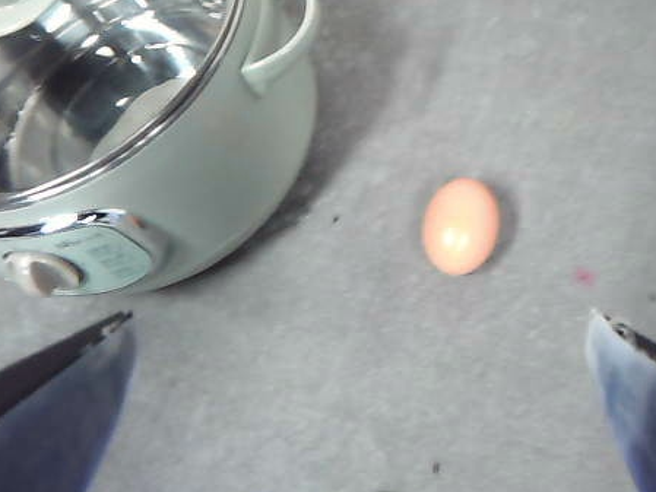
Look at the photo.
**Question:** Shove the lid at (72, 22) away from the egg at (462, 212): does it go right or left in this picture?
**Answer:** left

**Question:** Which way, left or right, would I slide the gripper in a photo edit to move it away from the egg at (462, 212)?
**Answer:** left

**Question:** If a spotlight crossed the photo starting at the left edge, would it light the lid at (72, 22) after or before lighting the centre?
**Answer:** before

